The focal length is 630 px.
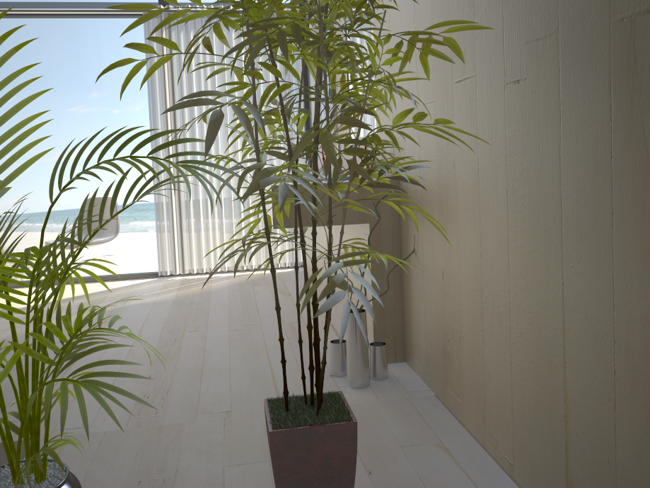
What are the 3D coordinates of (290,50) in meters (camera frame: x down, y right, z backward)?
(-0.47, -0.08, -1.50)

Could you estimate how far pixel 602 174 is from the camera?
1180 millimetres

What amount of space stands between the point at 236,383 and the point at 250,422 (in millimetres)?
399

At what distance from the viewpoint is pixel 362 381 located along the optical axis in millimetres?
2400

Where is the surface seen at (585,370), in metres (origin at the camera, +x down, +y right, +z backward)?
(0.26, 0.54, -1.30)

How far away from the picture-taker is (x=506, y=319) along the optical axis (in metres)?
1.66

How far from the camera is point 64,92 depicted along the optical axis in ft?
46.4

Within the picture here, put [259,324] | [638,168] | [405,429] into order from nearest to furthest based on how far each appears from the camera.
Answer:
[638,168] < [405,429] < [259,324]

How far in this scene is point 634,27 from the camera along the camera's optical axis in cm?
105

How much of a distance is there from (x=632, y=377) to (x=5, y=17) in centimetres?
501

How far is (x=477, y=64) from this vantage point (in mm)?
1713

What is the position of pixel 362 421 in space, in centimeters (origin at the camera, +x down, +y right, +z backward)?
(58, 12, -211)

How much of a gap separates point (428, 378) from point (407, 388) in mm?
88

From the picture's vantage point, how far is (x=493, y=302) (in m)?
1.74

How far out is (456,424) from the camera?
205 centimetres

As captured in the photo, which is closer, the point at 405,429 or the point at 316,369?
the point at 316,369

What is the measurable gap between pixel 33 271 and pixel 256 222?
23.4 inches

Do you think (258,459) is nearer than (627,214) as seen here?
No

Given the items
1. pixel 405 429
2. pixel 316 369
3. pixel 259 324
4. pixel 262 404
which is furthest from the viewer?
pixel 259 324

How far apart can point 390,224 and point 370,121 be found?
681mm

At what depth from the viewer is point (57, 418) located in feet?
7.44

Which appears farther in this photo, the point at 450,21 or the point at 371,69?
the point at 450,21

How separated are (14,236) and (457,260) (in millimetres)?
14103
